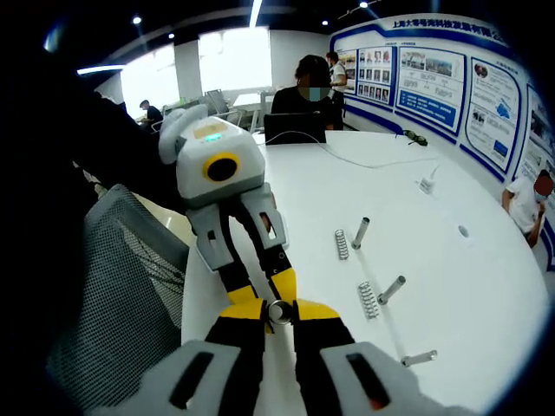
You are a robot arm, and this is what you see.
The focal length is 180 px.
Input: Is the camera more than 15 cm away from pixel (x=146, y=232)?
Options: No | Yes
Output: Yes
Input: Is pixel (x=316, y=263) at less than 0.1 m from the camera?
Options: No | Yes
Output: No
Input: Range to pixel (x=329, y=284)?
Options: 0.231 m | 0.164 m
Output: 0.231 m
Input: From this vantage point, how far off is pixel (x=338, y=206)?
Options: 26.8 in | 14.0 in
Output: 14.0 in
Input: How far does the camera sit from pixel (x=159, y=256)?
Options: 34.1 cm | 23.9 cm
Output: 23.9 cm
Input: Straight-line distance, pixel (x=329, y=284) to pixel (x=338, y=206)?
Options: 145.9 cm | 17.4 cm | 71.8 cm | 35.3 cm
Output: 17.4 cm
